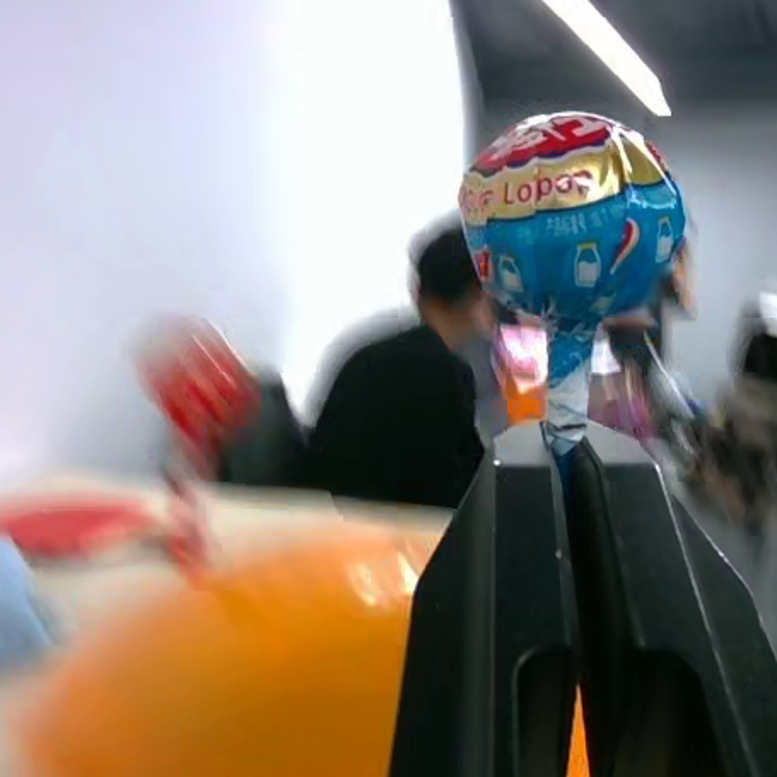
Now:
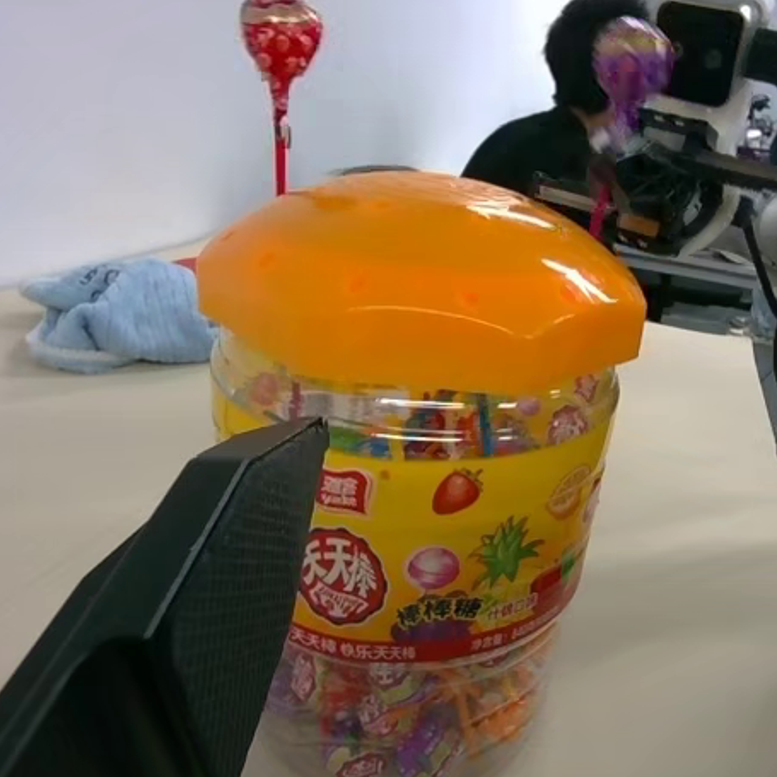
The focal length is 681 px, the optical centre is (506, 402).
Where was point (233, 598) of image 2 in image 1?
on the gripper
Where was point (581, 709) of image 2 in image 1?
out of view
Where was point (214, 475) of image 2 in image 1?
on the gripper
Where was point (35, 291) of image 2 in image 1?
out of view
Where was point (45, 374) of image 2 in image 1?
out of view
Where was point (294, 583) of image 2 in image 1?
on the gripper
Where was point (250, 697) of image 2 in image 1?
on the gripper
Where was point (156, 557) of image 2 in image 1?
on the gripper
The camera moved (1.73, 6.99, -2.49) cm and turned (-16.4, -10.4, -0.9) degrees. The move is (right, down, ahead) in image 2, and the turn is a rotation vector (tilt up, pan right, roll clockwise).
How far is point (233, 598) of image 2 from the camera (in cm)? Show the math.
Match in image 1: it moves with the camera, so can't triangulate
Depth ≈ 6.8 cm
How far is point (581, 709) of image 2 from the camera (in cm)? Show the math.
Match in image 1: out of view, so can't triangulate
Depth ≈ 25.4 cm
